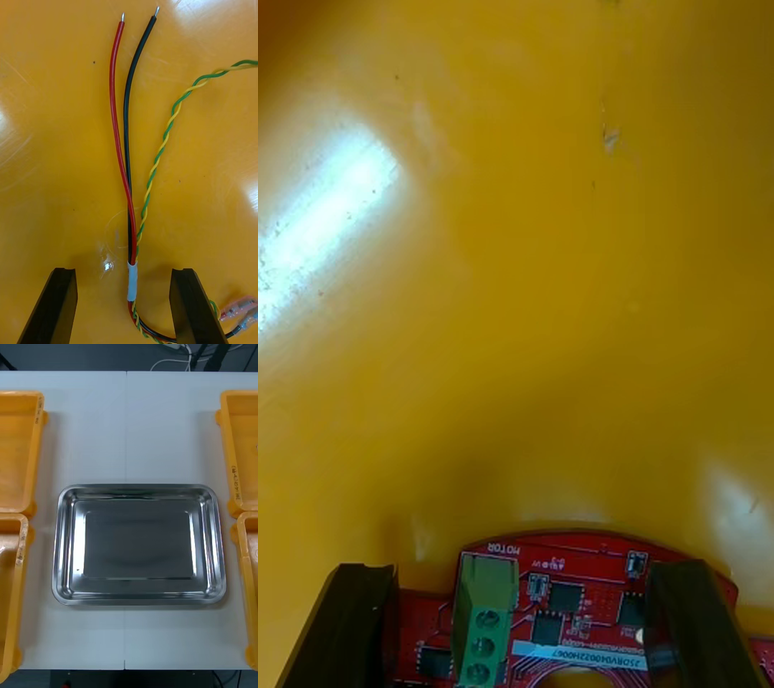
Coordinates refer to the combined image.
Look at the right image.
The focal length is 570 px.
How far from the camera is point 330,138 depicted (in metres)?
0.085

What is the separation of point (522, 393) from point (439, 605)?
4.5 cm

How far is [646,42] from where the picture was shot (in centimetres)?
7.9

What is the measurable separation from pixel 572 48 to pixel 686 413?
0.063 metres

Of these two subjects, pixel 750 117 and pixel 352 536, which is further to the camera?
pixel 352 536

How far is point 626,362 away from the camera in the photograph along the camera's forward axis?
0.315 feet

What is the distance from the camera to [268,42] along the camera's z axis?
8.0cm

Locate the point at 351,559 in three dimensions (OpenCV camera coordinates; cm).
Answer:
(-3.2, 4.2, 11.1)

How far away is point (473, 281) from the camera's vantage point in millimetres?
92

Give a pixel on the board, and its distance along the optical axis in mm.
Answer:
[573,638], 110 mm

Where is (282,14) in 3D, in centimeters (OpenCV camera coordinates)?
(-3.4, -4.7, 7.9)

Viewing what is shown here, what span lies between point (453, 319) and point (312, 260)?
0.025 m

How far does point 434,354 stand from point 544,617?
0.181 ft

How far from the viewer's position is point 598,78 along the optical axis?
0.266 ft

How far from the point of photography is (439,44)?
3.15 inches

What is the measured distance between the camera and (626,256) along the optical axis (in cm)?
9.0
